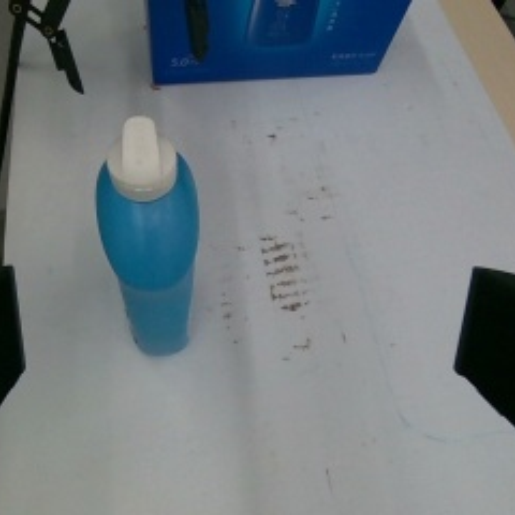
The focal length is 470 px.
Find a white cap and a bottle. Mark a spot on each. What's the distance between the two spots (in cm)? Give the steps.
White cap: at (142, 153), depth ≈ 21.0 cm
Bottle: at (146, 185), depth ≈ 21.4 cm
Gap in the image plane ≈ 1.4 cm
Depth gap = 21.4 - 21.0 = 0.4 cm
Straight-line distance = √(gap in the image plane² + depth gap²) = √(1.4² + 0.4²) = 1.5 cm
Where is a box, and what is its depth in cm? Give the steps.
Position in the image: (222, 39)
Edges: (151, 42), (389, 42)
Apparent size = 389 - 151 = 238 px
Real size ≈ 24.3 cm
Depth = focal length × real size / apparent size = 470 × 24.3 / 238 = 48.0 cm
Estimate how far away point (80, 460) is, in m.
0.33
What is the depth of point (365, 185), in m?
0.45
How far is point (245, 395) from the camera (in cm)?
35.6
